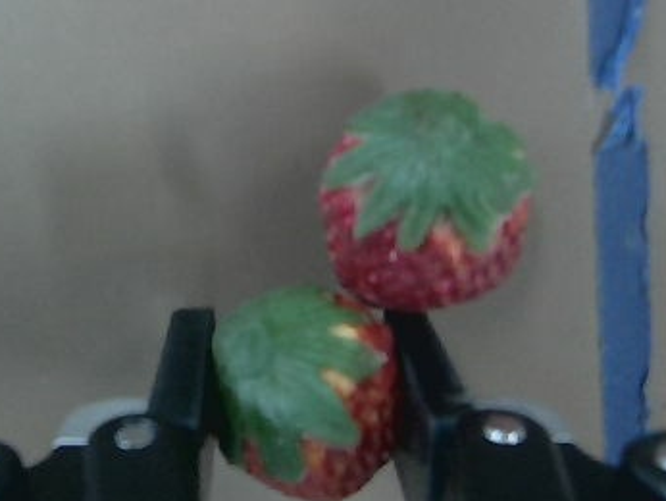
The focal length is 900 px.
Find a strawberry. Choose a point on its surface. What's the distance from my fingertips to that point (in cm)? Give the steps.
Where the fingertips would meet: pixel (299, 368), depth ~ 15.9 cm
Strawberry: pixel (426, 182), depth ~ 12.2 cm
Forward = object depth - fingertip depth = 12.2 - 15.9 = -3.7 cm
Right of the fingertips ~ 1.4 cm
Down from the fingertips ~ -3.4 cm
Straight-line distance = sqrt(forward**2 + right**2 + down**2) = sqrt((-3.7)**2 + 1.4**2 + (-3.4)**2) = 5.2 cm
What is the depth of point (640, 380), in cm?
16.9
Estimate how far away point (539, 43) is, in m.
0.147
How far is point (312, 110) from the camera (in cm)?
14.7
